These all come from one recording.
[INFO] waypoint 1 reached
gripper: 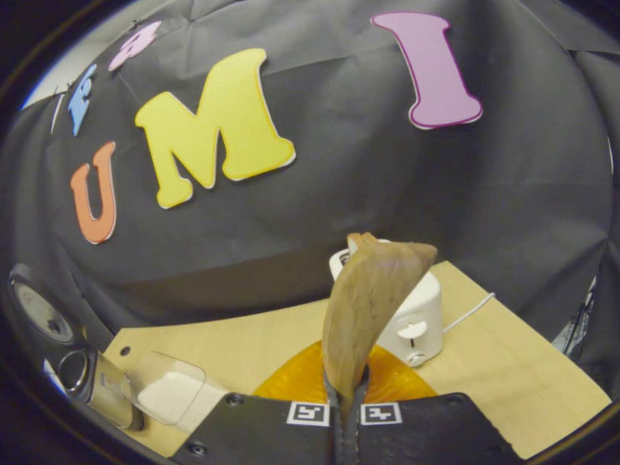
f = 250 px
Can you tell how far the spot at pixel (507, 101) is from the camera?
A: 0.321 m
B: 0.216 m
A: 0.321 m
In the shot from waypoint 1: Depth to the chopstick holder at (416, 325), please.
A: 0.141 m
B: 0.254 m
B: 0.254 m
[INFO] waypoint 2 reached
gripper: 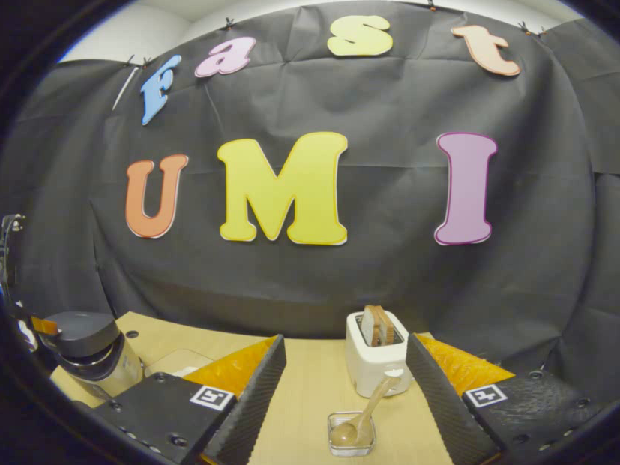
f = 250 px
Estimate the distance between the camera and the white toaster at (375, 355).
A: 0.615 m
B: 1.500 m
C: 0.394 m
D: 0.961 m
C: 0.394 m
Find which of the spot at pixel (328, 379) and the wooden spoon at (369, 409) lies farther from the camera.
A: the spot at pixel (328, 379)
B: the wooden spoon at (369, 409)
A: the spot at pixel (328, 379)
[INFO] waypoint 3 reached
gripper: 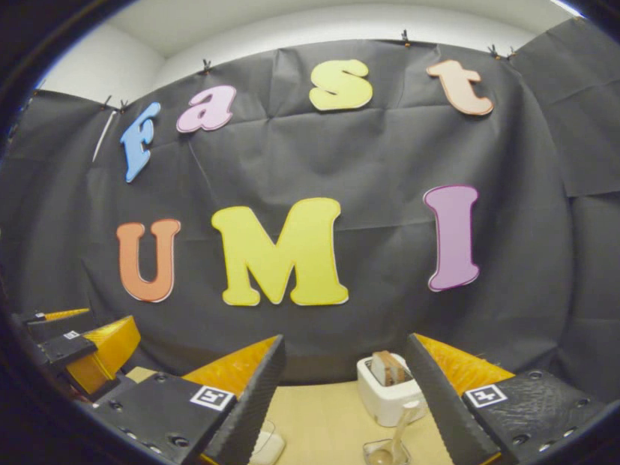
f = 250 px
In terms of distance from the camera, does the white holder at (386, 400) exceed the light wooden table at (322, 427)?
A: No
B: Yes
A: No
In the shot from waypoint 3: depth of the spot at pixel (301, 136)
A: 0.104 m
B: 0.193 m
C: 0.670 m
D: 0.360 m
C: 0.670 m
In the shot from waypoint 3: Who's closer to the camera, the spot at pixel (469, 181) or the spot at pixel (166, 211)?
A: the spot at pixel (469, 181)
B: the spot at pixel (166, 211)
A: the spot at pixel (469, 181)
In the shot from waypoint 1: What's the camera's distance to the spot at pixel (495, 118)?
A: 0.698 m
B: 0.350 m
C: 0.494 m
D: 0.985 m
B: 0.350 m
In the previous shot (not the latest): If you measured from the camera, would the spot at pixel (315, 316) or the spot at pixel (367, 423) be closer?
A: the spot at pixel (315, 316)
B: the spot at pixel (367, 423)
B: the spot at pixel (367, 423)
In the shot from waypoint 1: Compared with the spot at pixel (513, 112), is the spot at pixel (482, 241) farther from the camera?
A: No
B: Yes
B: Yes
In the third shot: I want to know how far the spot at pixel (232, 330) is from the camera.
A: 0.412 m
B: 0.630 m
B: 0.630 m
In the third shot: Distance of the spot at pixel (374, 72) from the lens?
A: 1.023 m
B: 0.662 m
B: 0.662 m
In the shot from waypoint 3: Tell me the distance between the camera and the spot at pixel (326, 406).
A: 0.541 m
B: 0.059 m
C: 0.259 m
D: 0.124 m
A: 0.541 m
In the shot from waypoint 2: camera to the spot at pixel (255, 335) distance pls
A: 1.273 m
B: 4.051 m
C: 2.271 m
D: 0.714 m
D: 0.714 m
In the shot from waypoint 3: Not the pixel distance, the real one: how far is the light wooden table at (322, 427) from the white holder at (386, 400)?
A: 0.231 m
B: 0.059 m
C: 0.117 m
A: 0.231 m
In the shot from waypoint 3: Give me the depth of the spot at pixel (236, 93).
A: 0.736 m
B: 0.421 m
A: 0.736 m
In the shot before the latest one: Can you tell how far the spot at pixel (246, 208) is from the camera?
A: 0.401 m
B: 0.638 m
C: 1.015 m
B: 0.638 m
